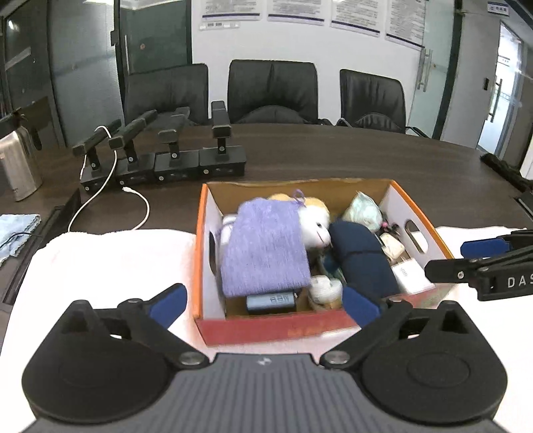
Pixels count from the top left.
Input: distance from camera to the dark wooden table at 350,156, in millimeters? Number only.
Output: 636
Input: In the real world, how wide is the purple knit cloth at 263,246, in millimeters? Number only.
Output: 92
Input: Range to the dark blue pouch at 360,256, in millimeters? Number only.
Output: 279
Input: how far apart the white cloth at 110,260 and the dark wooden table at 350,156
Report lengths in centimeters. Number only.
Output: 61.1
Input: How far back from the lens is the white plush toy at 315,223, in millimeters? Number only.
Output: 288
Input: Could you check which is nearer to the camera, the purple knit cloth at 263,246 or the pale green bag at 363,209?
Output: purple knit cloth
